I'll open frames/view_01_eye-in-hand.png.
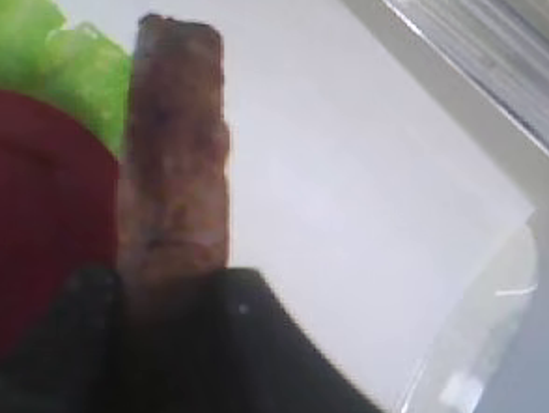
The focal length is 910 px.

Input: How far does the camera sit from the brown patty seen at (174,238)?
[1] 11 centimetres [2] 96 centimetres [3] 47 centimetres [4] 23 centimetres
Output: [1] 11 centimetres
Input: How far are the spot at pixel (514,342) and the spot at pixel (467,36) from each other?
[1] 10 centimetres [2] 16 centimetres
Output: [1] 10 centimetres
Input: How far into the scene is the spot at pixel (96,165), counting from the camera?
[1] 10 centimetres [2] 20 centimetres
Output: [2] 20 centimetres
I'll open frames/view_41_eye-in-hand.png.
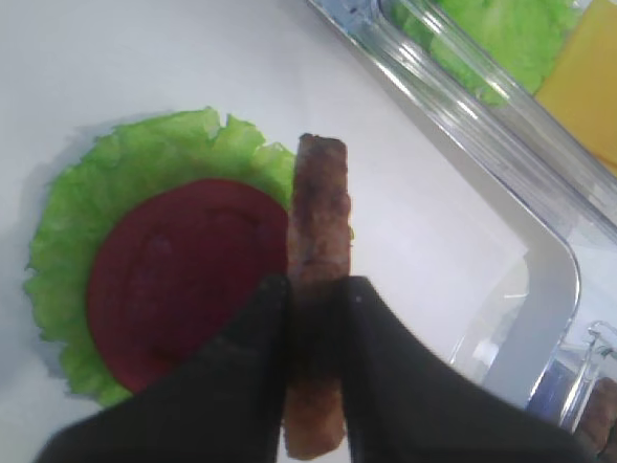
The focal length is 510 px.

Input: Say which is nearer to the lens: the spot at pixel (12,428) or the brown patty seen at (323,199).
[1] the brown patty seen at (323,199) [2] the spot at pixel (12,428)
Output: [1] the brown patty seen at (323,199)
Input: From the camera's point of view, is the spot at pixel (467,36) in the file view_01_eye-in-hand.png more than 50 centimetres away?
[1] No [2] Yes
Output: [1] No
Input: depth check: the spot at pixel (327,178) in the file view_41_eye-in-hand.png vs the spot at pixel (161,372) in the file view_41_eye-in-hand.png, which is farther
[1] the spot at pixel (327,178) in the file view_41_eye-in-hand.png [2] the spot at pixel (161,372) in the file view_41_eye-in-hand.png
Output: [2] the spot at pixel (161,372) in the file view_41_eye-in-hand.png
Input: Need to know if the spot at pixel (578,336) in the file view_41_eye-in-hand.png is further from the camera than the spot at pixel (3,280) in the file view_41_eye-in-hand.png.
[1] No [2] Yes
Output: [2] Yes
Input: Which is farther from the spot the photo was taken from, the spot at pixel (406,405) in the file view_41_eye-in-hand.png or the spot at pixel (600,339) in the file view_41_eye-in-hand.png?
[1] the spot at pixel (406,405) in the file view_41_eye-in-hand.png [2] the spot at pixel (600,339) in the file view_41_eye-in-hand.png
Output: [2] the spot at pixel (600,339) in the file view_41_eye-in-hand.png
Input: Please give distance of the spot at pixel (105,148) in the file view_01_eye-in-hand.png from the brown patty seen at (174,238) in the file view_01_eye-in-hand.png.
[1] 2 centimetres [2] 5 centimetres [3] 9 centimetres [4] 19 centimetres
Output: [3] 9 centimetres
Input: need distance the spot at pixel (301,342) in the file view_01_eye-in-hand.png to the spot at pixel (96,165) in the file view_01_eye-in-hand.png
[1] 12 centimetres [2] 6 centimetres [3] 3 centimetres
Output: [1] 12 centimetres
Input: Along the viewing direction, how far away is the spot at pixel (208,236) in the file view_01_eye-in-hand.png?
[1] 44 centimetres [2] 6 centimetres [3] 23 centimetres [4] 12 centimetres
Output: [4] 12 centimetres
